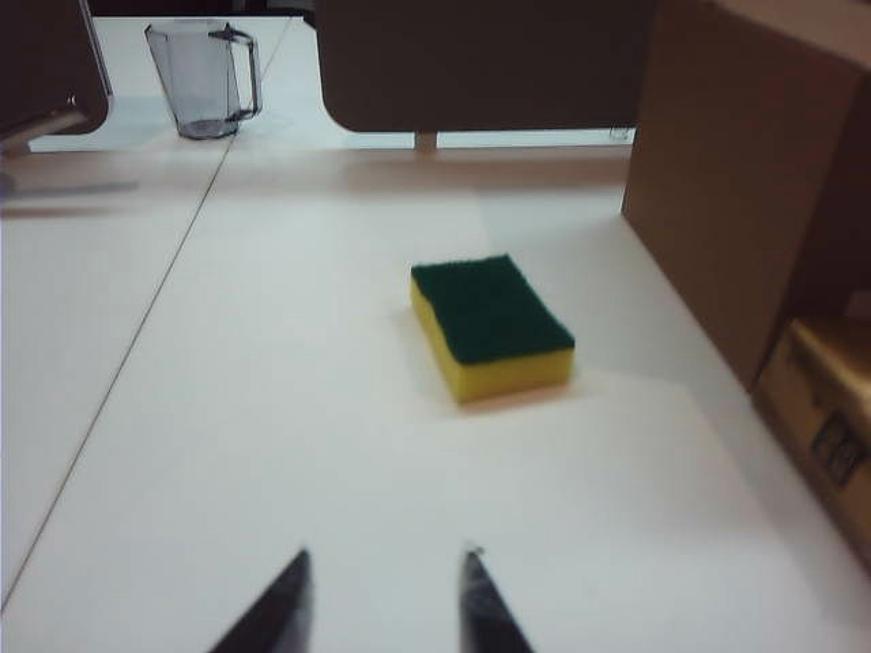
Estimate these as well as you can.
Prompt: How much more forward travel do the fingers need to be level with the sponge?
1) 11.4 centimetres
2) 24.3 centimetres
Response: 2) 24.3 centimetres

Prompt: what's the side-to-side gap from the fingers to the sponge
1) left: 3.2 centimetres
2) right: 3.2 centimetres
Response: 2) right: 3.2 centimetres

